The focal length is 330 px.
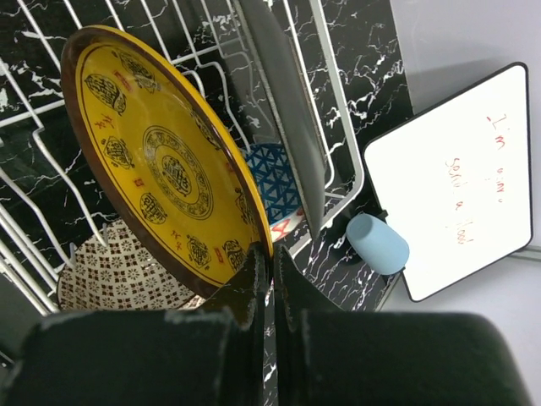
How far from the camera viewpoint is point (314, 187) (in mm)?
238

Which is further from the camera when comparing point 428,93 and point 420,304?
point 420,304

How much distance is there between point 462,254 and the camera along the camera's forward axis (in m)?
0.69

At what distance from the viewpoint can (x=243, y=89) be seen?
0.39 meters

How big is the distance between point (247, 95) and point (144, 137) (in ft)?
0.79

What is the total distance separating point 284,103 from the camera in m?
0.21

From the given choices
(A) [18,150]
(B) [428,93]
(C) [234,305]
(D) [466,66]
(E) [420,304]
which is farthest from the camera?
(E) [420,304]

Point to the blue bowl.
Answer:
(271, 178)

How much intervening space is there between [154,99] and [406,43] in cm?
62.9

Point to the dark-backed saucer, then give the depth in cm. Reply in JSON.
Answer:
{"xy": [283, 110], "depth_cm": 21.0}

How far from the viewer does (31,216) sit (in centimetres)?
25.9

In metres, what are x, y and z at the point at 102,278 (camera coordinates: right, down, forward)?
(-0.138, 0.058, 0.265)

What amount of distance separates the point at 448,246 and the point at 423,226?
9.3 centimetres

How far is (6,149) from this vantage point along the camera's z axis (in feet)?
0.81

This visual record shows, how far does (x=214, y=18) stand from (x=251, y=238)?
0.987 ft

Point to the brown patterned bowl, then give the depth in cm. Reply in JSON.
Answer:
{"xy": [115, 276], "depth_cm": 27.5}

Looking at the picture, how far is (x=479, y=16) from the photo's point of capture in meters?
0.54

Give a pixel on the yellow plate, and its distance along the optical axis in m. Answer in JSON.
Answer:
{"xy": [166, 166], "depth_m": 0.184}

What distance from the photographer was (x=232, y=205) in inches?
6.46

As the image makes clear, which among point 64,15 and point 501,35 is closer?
point 64,15

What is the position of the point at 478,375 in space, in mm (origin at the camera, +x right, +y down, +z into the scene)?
(18, 15, 29)
